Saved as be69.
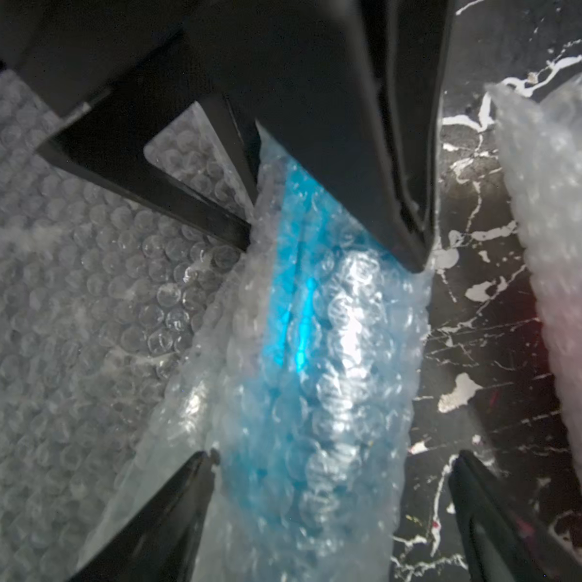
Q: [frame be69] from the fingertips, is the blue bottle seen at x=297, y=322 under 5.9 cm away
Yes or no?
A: Yes.
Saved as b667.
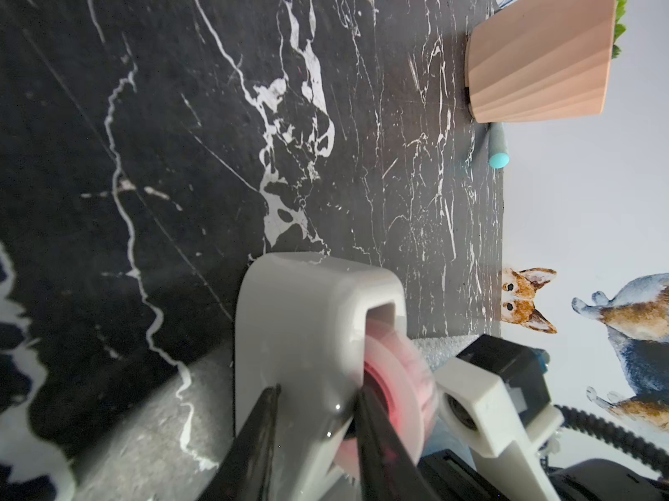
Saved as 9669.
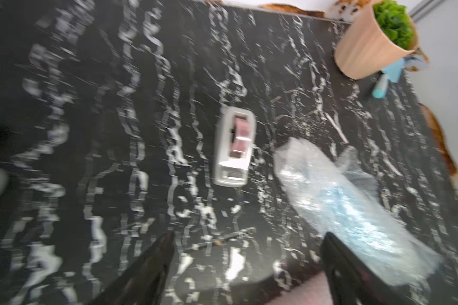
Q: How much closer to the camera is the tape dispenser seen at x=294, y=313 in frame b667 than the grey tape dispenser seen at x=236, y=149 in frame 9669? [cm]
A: 18.1 cm.
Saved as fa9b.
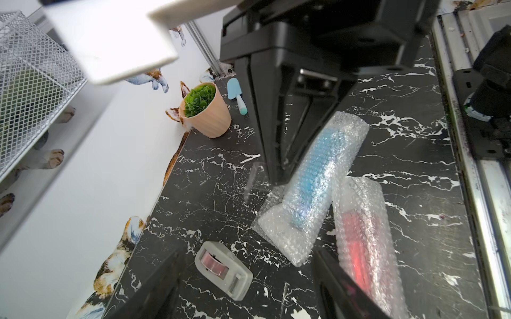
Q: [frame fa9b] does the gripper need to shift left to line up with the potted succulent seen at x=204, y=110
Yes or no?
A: Yes.
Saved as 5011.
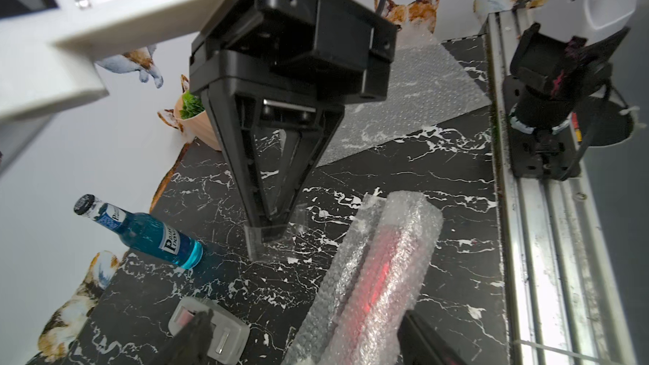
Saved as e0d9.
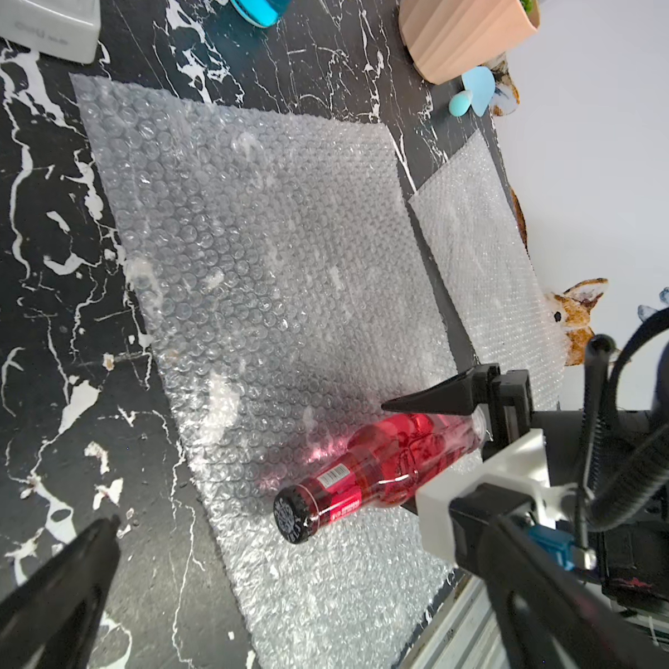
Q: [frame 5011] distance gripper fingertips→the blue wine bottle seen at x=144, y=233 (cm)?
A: ~37.6 cm.
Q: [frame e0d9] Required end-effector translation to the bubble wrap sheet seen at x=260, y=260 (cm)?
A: 2.9 cm left, 0.8 cm up and 19.1 cm forward.
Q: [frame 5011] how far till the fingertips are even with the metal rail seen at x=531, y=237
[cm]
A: ~19.0 cm.
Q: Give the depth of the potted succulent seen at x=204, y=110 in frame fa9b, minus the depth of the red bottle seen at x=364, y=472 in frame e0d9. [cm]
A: 26.4 cm.
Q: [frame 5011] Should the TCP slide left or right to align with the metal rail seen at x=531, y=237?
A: Right.
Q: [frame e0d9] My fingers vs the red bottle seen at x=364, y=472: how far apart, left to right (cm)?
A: 3.7 cm right.
